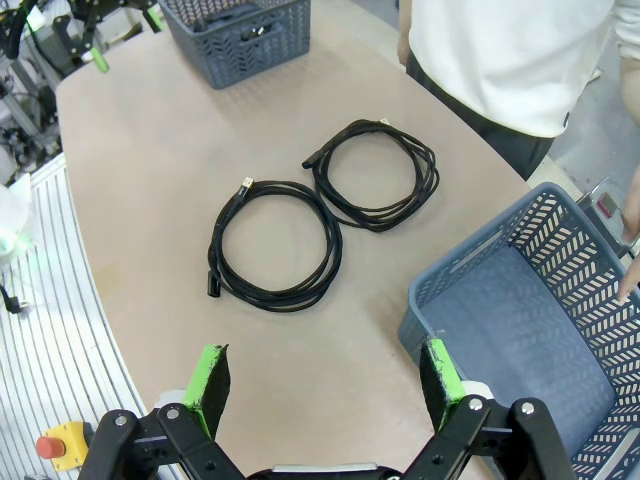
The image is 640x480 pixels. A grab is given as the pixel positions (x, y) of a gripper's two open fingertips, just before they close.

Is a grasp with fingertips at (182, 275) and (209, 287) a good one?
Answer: No

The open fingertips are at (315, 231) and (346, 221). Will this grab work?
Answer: Yes

